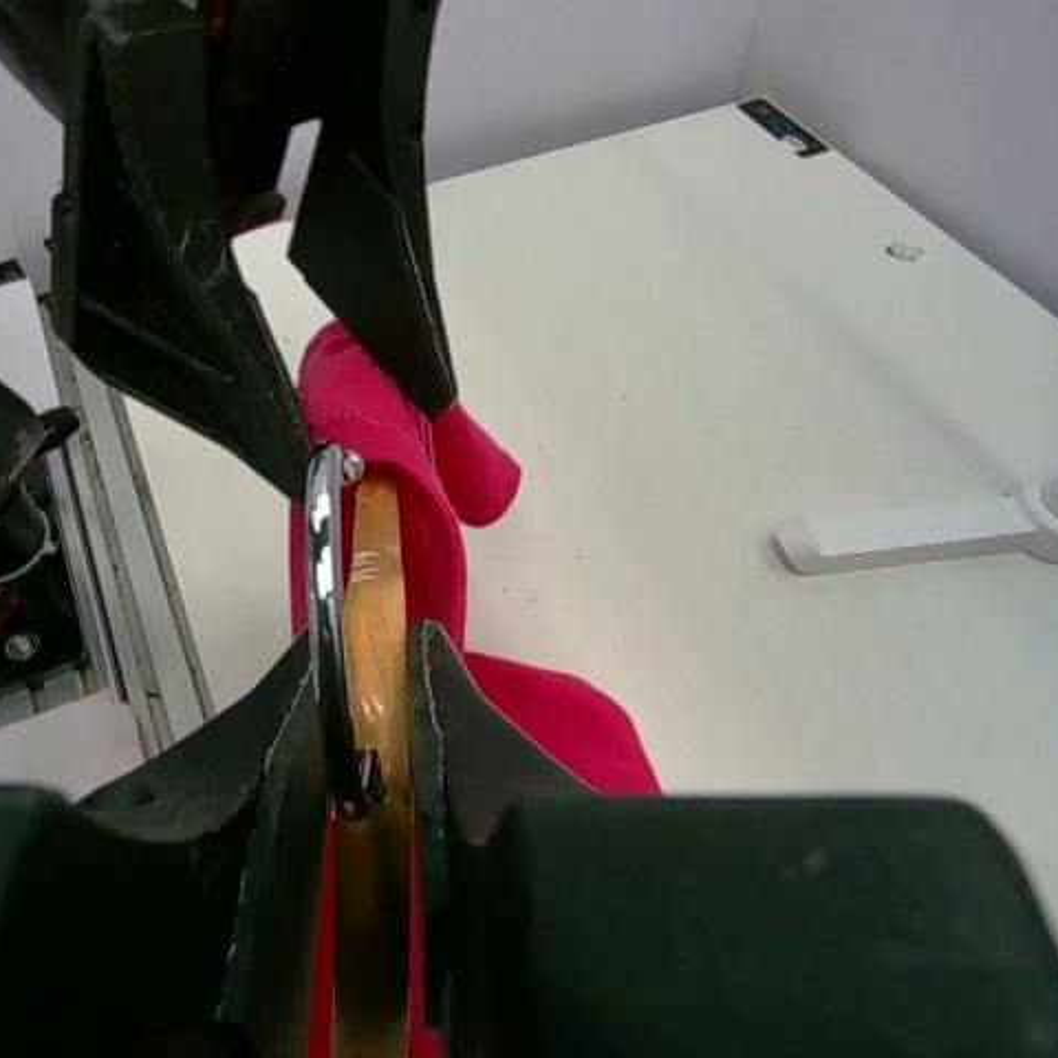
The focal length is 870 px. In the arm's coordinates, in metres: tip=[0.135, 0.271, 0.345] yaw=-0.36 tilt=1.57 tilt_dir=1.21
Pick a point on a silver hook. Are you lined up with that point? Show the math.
Silver hook: at (353, 770)
Going straight down, the gripper lands at: (378, 637)
Gap right in the image ≈ -0.002 m
Gap up in the image ≈ -0.029 m
Image right, in the arm's axes = (cos(yaw), sin(yaw)) = (cos(-0.36), sin(-0.36)) = (0.936, -0.352)
Image up, in the arm's axes = (-sin(yaw), cos(yaw)) = (0.352, 0.936)
Move = gap right × image right + gap up × image up = -0.002 × (0.936, -0.352) + (-0.029) × (0.352, 0.936) = (-0.012, -0.026) m
New position = tip + move = (0.135, 0.271) + (-0.012, -0.026) = (0.123, 0.245) m
Length of the move = √((-0.012)² + (-0.026)²) = 0.029 m
Lined up (within 0.02 m)? 0.029 ≥ 0.02, so no
